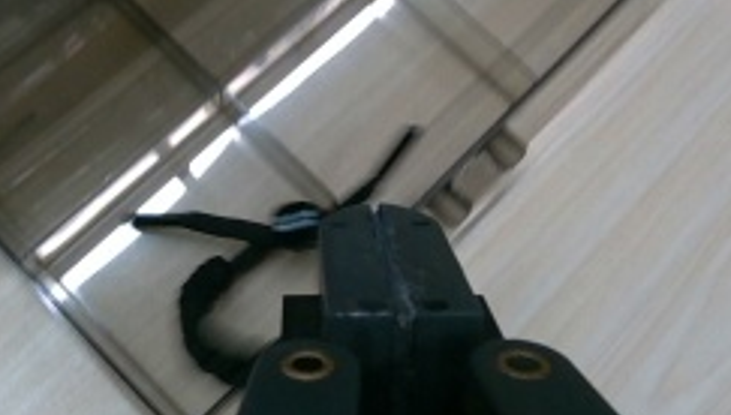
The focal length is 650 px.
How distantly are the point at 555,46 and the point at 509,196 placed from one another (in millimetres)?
58

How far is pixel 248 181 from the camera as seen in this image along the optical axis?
0.202 m

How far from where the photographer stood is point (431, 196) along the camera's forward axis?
19.0 centimetres

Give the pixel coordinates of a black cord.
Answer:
[248, 263]

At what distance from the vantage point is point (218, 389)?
0.184 m

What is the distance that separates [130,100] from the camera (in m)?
0.205

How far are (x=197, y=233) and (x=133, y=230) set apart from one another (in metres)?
0.019

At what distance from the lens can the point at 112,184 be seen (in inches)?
7.74

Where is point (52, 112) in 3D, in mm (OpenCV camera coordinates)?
(-100, -30, 200)

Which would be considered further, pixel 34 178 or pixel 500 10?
pixel 500 10

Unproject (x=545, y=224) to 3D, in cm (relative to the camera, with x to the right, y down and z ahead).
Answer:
(5.6, 0.5, 21.0)

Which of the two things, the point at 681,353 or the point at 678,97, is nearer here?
the point at 681,353

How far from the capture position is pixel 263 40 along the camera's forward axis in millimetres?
216

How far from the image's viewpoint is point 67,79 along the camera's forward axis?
20.4cm

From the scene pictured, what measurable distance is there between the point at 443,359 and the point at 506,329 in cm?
12.6

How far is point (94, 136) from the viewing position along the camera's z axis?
20.0cm

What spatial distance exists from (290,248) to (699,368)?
12.9 cm
